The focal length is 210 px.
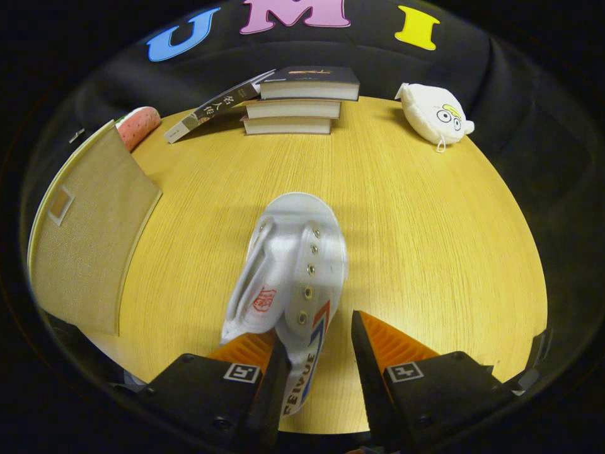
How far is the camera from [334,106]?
298 millimetres

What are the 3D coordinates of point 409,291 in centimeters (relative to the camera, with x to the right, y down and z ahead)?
(10.9, 7.6, 18.3)

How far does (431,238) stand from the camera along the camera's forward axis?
21.7 centimetres

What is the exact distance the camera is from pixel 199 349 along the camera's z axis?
16.4 centimetres

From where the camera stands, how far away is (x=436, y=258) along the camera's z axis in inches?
7.93

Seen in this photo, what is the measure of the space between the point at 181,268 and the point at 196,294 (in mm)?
46

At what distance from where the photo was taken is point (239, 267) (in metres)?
0.217

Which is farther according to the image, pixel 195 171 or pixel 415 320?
pixel 195 171

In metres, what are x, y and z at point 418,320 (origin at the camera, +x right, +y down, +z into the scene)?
(0.113, 0.108, 0.163)

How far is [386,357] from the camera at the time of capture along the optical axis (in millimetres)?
76

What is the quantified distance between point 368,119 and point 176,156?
43.9 centimetres

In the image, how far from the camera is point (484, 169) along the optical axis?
0.972ft

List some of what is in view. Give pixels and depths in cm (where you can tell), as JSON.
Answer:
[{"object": "pink strawberry-like cushion", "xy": [137, 125]}, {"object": "white plush toy", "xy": [437, 113], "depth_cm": 28.3}, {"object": "beige fabric storage box", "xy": [87, 246]}, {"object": "white canvas shoe", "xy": [293, 258]}, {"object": "wooden table", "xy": [433, 252], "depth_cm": 20.6}]

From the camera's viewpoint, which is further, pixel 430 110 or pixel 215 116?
pixel 215 116

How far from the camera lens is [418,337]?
0.152 m

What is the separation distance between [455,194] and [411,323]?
23.8 centimetres

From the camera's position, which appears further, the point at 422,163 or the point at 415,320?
the point at 422,163

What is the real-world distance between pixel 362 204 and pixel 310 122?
215 mm
